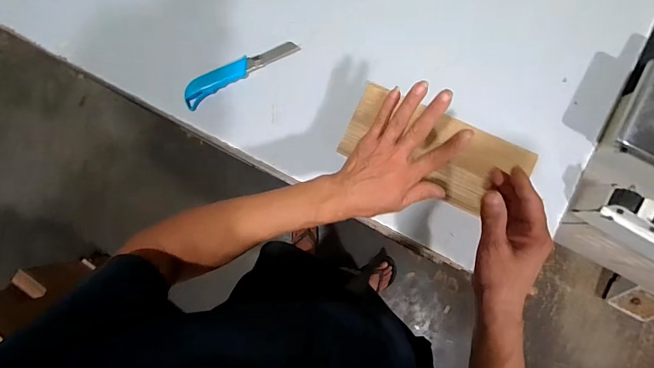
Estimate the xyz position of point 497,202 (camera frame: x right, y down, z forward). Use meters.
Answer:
(0.178, 0.019, 0.369)

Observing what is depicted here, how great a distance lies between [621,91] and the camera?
0.578 meters

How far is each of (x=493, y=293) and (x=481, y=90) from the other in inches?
18.22

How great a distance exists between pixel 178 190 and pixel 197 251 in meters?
1.414

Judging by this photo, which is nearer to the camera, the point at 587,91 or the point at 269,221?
the point at 269,221

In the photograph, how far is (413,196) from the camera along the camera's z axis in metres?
0.434

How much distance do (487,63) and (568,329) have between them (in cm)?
127.9

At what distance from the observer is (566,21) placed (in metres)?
0.605

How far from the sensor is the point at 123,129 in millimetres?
1484

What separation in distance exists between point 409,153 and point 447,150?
0.041 m

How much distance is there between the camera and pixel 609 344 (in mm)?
1407

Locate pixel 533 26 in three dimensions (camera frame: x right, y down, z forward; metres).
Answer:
(0.373, -0.286, 0.640)

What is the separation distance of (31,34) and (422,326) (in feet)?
4.894

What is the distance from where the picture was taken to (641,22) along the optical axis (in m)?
0.584

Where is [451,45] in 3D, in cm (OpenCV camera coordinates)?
(24.9, -27.8, 71.1)

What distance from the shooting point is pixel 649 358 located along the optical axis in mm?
1404

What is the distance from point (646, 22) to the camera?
0.585 m

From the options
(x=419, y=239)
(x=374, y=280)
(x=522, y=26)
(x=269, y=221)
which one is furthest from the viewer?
(x=374, y=280)

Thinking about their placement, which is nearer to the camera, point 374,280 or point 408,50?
point 408,50

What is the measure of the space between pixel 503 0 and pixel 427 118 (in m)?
0.437

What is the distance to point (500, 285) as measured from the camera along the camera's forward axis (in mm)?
364

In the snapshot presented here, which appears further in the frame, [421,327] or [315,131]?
[421,327]

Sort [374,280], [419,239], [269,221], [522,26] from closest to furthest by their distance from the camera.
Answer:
[269,221] → [419,239] → [522,26] → [374,280]
